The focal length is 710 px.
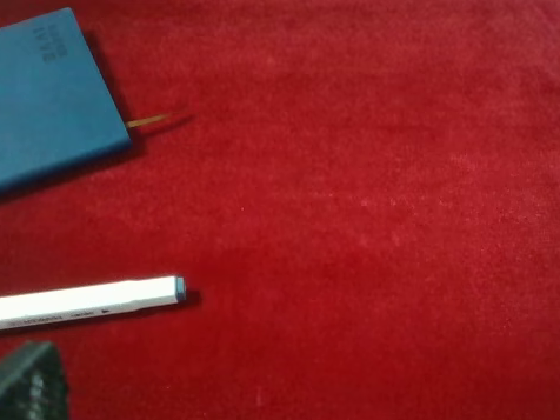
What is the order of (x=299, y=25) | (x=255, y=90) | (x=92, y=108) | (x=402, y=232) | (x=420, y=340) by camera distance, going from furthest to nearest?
(x=299, y=25) > (x=255, y=90) > (x=92, y=108) > (x=402, y=232) > (x=420, y=340)

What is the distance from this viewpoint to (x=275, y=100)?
534mm

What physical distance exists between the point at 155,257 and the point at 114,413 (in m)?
0.10

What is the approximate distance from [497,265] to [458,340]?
5.9 centimetres

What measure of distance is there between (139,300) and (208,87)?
0.20 metres

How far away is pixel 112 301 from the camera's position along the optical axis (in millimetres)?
408

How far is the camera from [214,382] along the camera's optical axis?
1.277 feet

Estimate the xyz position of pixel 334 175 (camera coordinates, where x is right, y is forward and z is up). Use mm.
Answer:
(37, 481, 23)

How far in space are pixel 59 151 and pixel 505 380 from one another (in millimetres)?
318

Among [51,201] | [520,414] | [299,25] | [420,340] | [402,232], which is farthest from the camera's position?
[299,25]

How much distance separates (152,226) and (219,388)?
12.4cm

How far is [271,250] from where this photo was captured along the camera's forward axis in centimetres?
44.4

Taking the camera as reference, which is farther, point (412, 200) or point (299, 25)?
point (299, 25)

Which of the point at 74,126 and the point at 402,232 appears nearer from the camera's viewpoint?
the point at 402,232

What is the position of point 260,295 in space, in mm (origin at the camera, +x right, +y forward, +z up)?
(-12, 423, -51)

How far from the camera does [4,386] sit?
0.333ft

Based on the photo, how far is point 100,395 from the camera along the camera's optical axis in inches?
15.32

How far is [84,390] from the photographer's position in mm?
392

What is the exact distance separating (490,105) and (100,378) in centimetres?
32.9

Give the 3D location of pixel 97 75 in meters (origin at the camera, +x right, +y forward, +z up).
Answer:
(-0.135, 0.532, 0.099)

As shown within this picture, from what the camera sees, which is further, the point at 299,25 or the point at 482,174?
the point at 299,25

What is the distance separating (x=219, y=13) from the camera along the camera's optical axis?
0.61 metres

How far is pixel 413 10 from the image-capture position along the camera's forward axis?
0.60m
